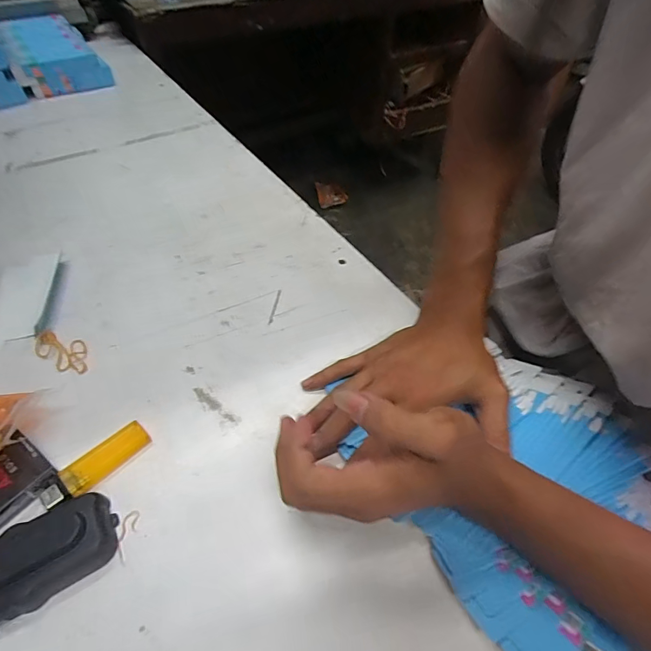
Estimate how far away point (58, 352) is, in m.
0.393
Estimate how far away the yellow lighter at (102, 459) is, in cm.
31.9
